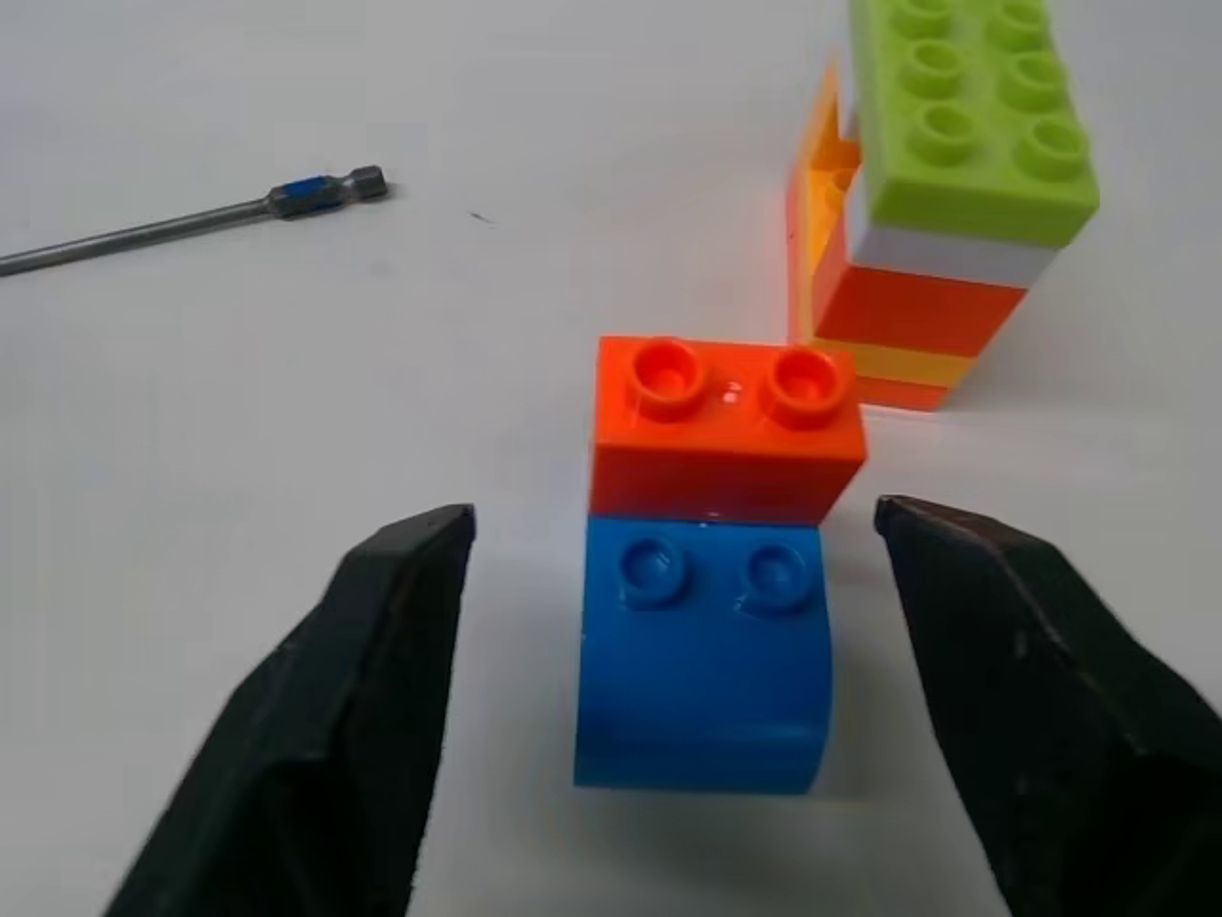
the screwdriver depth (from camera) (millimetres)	171
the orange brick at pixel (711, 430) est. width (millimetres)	35
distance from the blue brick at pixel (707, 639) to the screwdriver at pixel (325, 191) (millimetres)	134
